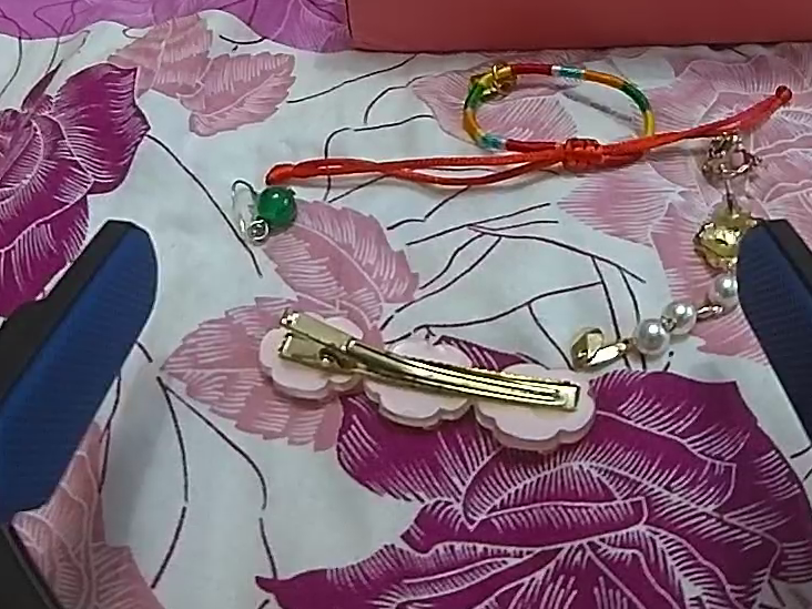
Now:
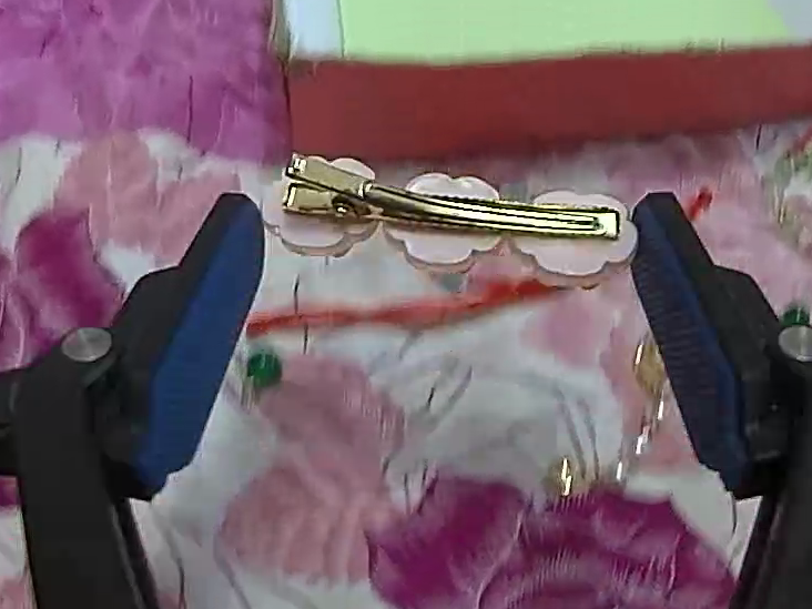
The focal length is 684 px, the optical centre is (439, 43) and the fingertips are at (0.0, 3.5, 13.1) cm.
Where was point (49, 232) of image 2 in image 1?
[95, 82]
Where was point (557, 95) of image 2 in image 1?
out of view
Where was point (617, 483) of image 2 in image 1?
[662, 367]
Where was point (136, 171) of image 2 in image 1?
[191, 39]
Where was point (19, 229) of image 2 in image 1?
[67, 78]
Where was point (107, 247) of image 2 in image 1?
[147, 96]
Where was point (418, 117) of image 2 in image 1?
[473, 0]
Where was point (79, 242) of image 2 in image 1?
[121, 91]
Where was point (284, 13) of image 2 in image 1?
out of view
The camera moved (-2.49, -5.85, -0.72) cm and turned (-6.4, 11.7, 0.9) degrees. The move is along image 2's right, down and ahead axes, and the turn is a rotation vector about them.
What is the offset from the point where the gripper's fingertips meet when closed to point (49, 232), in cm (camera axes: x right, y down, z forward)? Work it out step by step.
In image 1: (95, 82)
Lens distortion: too large to triangulate
Estimated depth ≈ 16.5 cm
Right of the camera ≈ -11.0 cm
Down from the camera ≈ 5.3 cm
Offset = (right, down, depth) - fingertips = (-11.0, 5.3, 16.5) - (0.0, 3.5, 13.1) = (-11.0, 1.8, 3.4) cm
Is that point where the fingertips would close? no
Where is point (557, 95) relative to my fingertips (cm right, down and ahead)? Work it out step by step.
In image 1: out of view, so can't triangulate
Estimated depth ≈ 20.3 cm
Right of the camera = (x - centre x) × depth / focal length = (557 - 439) × 20.3 / 684 = 3.5 cm
Down from the camera = (y - centre y) × depth / focal length = (95 - 43) × 20.3 / 684 = 1.5 cm
Offset = (right, down, depth) - fingertips = (3.5, 1.5, 20.3) - (0.0, 3.5, 13.1) = (3.5, -2.0, 7.2) cm
Is that point where the fingertips would close? no
